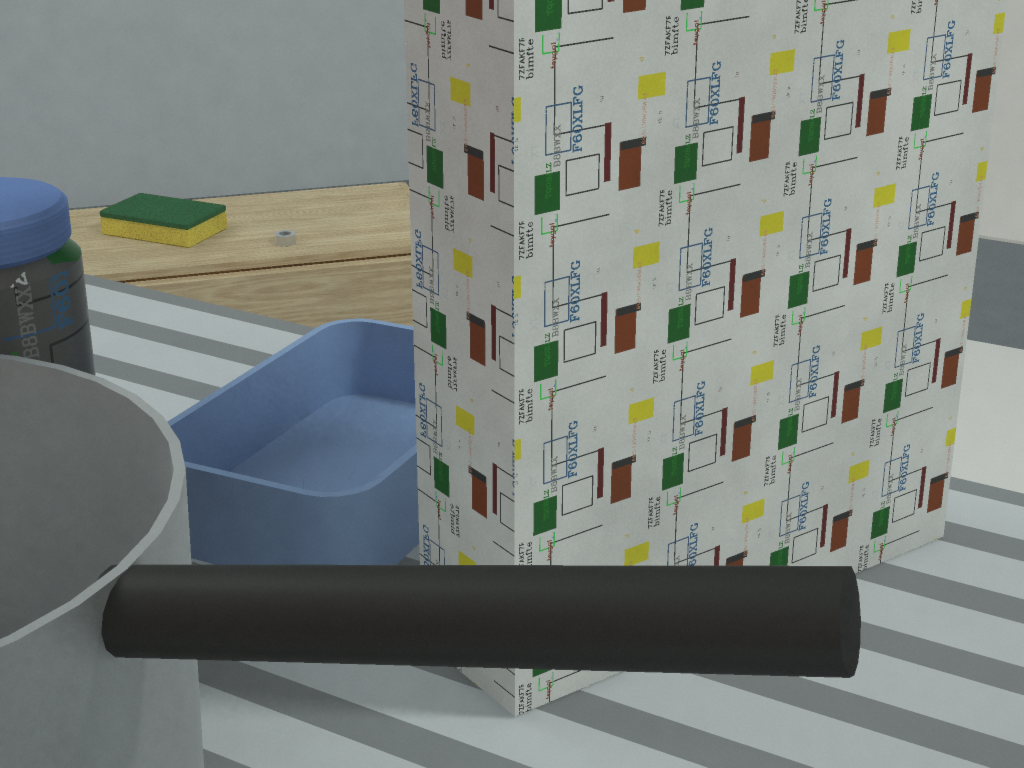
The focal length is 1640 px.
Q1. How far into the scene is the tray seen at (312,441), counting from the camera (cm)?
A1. 70.0 cm.

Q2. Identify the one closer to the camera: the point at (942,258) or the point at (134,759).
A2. The point at (134,759).

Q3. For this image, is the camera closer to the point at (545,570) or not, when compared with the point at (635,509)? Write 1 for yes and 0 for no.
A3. 1

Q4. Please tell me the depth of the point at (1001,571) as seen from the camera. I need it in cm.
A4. 60.5 cm.

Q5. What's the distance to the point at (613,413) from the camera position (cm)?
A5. 50.2 cm.

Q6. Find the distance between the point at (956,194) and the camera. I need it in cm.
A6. 56.4 cm.

